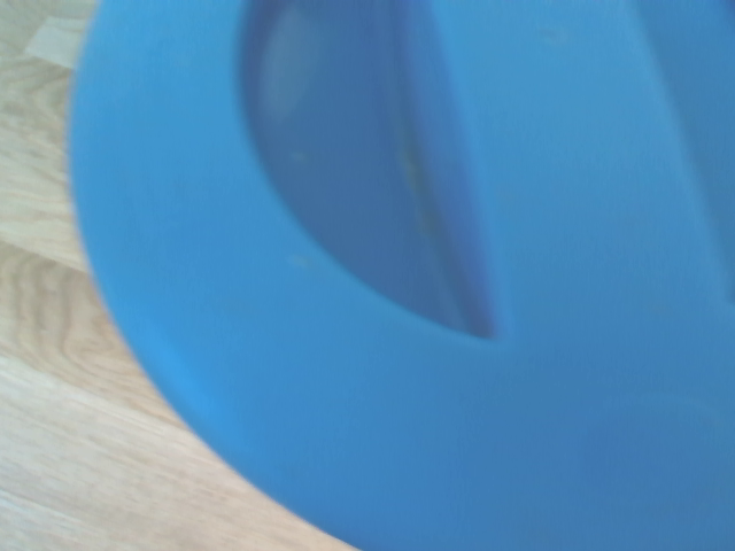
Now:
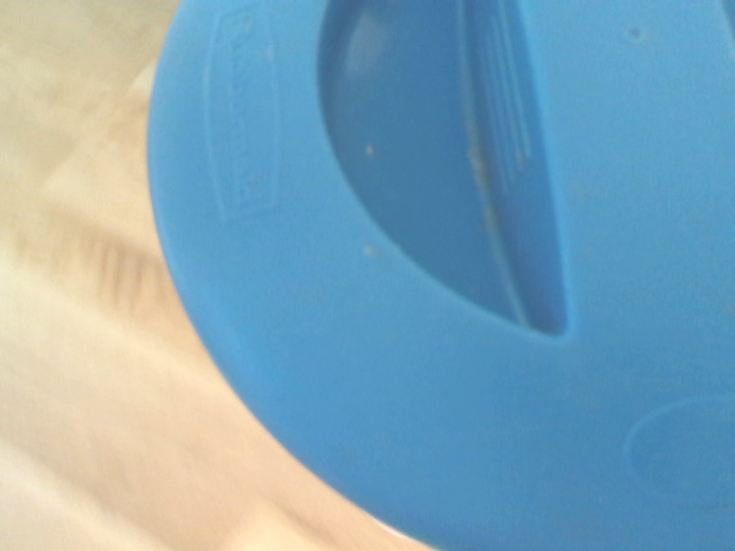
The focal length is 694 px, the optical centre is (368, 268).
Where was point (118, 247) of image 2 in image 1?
[33, 266]
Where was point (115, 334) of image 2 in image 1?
[43, 383]
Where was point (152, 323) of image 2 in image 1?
[91, 361]
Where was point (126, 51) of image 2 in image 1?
[14, 12]
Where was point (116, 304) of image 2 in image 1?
[40, 343]
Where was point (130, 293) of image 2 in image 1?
[57, 325]
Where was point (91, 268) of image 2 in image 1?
[0, 298]
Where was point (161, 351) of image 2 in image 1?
[109, 397]
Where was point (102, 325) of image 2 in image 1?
[25, 373]
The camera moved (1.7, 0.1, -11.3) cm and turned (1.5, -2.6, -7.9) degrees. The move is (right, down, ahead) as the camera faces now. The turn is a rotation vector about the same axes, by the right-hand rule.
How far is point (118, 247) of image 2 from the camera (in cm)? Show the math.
Same point in image 1: (33, 266)
Lens distortion: small
Corrected for the turn = (33, 266) rotated by (-1.5, 2.6, 7.9) degrees = (73, 241)
Disparity in x = 73 - 118 = -45 px
Pixels from centre = 73 - 368 = -295 px
Depth = (focal length · move right - pixels from centre · move ahead) / disparity = (694 · 1.7 - (-295) · (-11.3)) / (-45) = (1179.8 - 3333.5) / (-45) = -2153.7 / (-45) = 47.9 cm
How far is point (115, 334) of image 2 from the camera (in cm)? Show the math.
Same point in image 1: (43, 383)
Lens distortion: small
Corrected for the turn = (43, 383) rotated by (-1.5, 2.6, 7.9) degrees = (66, 356)
Disparity in x = 66 - 115 = -49 px
Pixels from centre = 66 - 368 = -302 px
Depth = (focal length · move right - pixels from centre · move ahead) / disparity = (694 · 1.7 - (-302) · (-11.3)) / (-49) = (1179.8 - 3412.6) / (-49) = -2232.8 / (-49) = 45.6 cm
